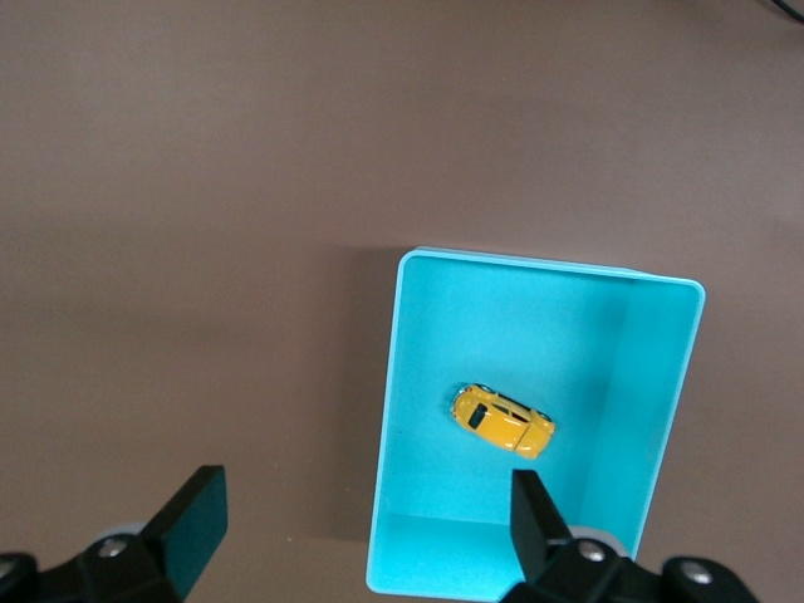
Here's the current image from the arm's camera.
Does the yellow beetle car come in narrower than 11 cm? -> Yes.
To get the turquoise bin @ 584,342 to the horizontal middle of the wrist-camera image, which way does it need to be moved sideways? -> Left.
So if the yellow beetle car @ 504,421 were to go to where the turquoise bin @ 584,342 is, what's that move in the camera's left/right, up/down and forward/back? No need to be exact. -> Right 9 cm, up 8 cm, forward 2 cm.
